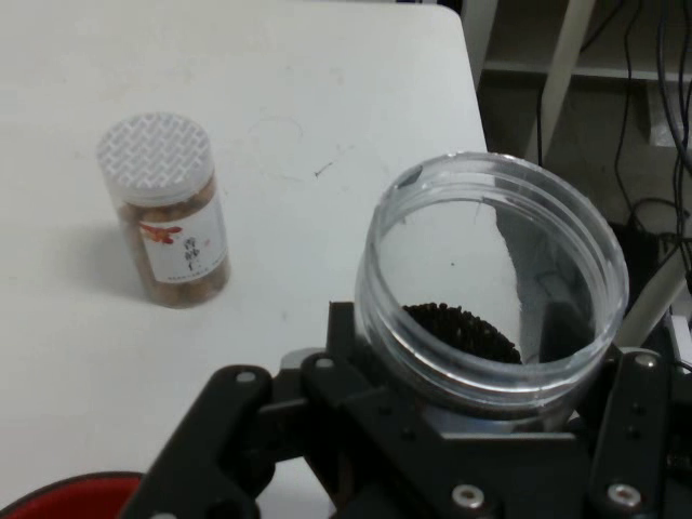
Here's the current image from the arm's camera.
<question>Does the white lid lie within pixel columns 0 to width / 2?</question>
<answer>yes</answer>
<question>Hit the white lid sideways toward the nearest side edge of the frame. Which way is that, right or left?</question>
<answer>left</answer>
